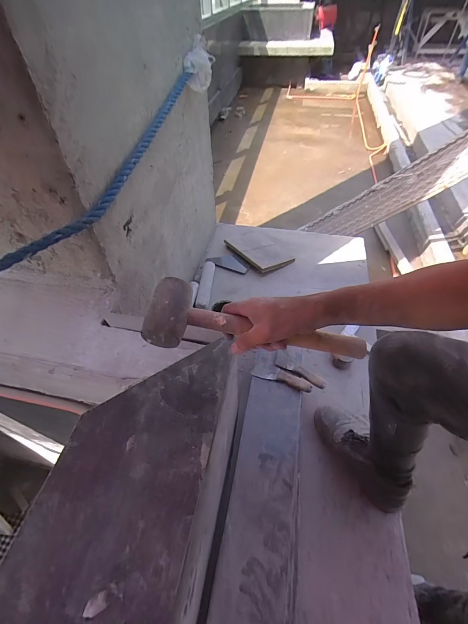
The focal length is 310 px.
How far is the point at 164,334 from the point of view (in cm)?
42.4

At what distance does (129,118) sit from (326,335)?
652 millimetres

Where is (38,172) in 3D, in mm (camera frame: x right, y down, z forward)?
(-345, -246, 545)

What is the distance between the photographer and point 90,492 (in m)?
0.431

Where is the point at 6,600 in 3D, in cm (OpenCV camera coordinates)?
(-26.5, 33.6, 36.0)

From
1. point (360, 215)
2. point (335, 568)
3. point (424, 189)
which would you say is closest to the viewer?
point (335, 568)

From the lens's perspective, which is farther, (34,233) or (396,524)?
(396,524)

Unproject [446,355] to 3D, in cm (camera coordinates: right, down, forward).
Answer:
(31.3, 6.4, 45.4)

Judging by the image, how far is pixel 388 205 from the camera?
2231 mm

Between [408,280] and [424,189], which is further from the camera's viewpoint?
[424,189]

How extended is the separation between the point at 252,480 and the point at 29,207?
76.8cm

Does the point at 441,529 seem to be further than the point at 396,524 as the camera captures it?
Yes

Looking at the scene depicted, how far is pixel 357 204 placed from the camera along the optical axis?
8.341ft

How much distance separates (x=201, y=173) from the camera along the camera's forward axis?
1.252m

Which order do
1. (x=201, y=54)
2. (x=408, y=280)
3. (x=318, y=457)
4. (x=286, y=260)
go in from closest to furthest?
(x=408, y=280), (x=318, y=457), (x=201, y=54), (x=286, y=260)

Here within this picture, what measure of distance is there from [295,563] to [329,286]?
1.027 metres

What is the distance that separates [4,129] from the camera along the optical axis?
0.497 metres

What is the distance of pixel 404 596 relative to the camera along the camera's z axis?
26.66 inches

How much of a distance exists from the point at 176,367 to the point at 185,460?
166 mm

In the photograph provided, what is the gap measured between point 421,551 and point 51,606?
1769mm

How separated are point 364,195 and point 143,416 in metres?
2.633

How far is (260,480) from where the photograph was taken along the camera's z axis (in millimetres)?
744

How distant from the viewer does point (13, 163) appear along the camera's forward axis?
1.771ft
